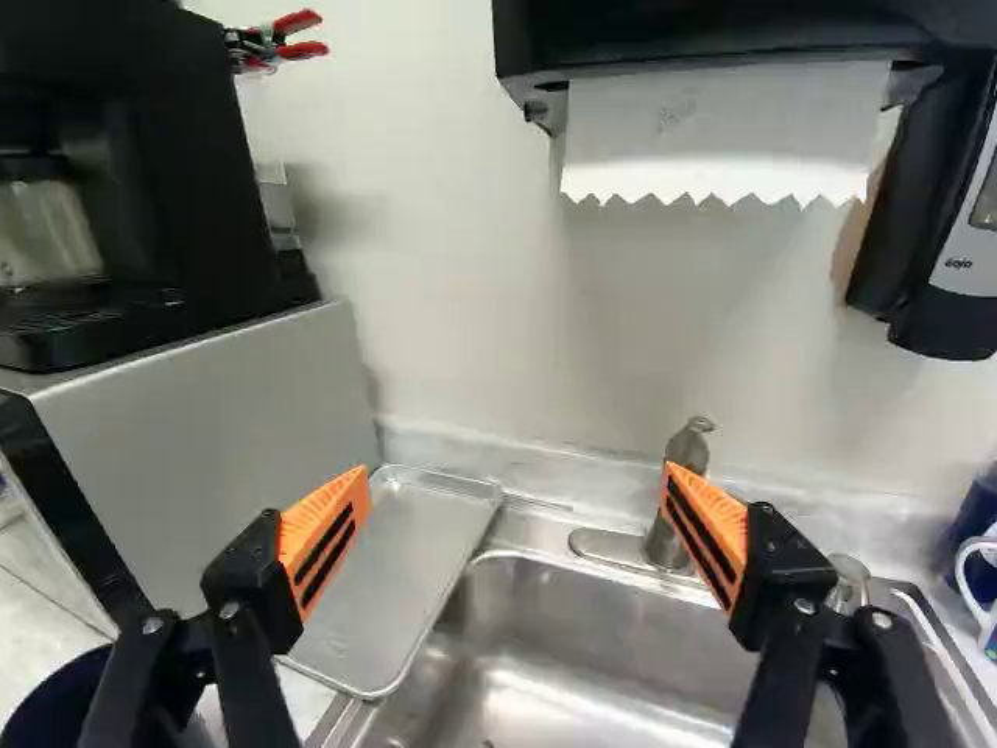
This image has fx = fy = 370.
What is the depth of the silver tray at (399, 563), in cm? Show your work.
True size ≈ 32.1 cm
Edge pixels: (339, 690), (441, 476)
Apparent size = sqrt((441 - 339)^2 + (690 - 476)^2) = 237 px
Depth = focal length * true size / apparent size = 370 * 32.1 / 237 = 50.1 cm
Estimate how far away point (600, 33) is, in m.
0.224
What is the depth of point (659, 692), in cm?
50.0
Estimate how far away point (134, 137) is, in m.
0.310
